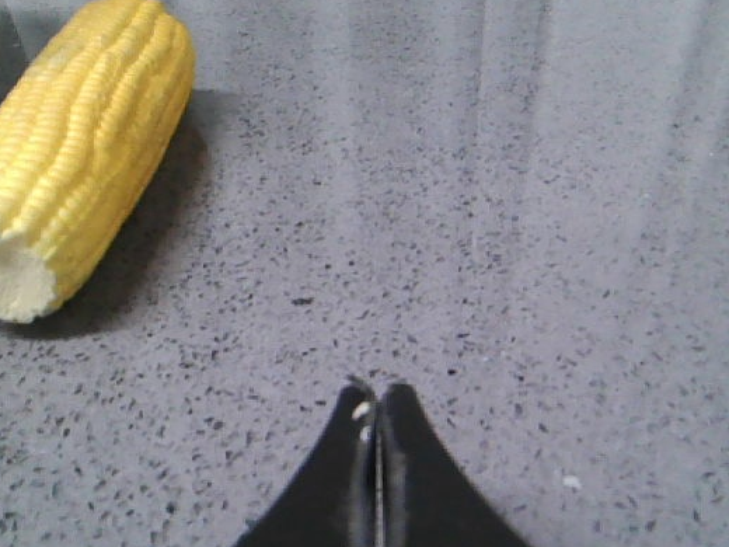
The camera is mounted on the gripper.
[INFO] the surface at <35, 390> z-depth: 179 millimeters
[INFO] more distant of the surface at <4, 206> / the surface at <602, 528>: the surface at <4, 206>
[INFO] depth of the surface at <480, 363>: 183 millimeters
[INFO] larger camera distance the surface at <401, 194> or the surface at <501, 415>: the surface at <401, 194>
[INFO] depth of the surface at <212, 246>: 225 millimeters
